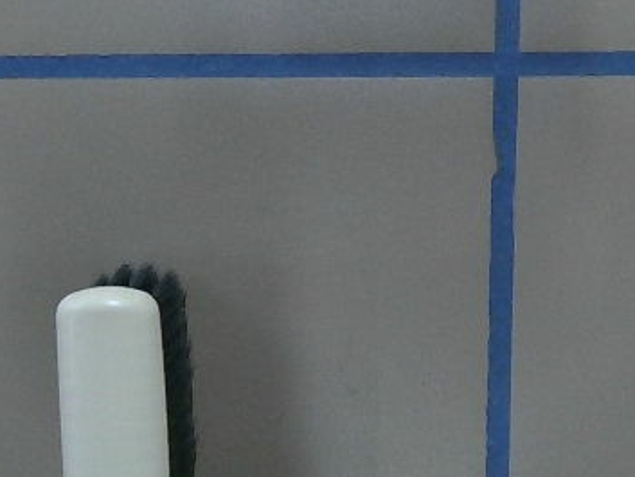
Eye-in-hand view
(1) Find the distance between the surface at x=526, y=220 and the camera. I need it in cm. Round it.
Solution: 35 cm
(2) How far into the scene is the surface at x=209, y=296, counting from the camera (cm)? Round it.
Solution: 36 cm
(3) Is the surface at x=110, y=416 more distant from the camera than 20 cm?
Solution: Yes
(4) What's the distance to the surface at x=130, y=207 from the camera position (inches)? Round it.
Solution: 14 in
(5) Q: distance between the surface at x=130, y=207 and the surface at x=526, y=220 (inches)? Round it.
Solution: 7 in
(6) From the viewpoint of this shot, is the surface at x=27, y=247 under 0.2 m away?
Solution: No
